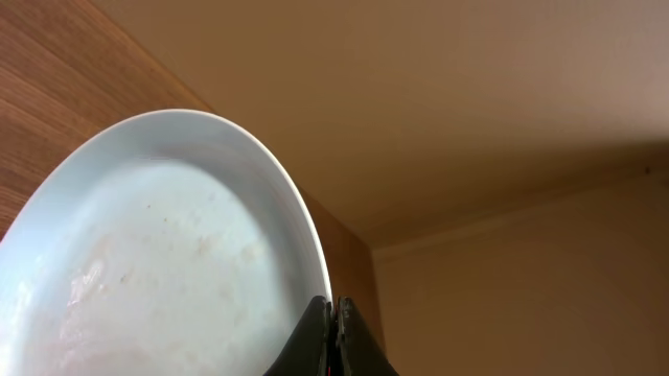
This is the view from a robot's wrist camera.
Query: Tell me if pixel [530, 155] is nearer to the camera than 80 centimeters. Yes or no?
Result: yes
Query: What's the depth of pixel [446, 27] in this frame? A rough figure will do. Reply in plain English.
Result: 40 centimeters.
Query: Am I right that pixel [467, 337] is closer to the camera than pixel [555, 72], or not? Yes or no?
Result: no
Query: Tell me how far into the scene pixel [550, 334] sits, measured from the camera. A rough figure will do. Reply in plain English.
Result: I'd say 65 centimeters.
